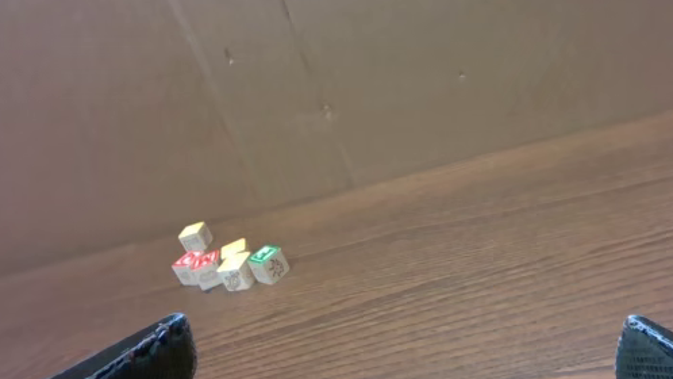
Q: How far left/right must the TCP travel to sit in line with the block at x=266, y=261? I need it in metres. Just the number. Count right as positive.
A: -0.151
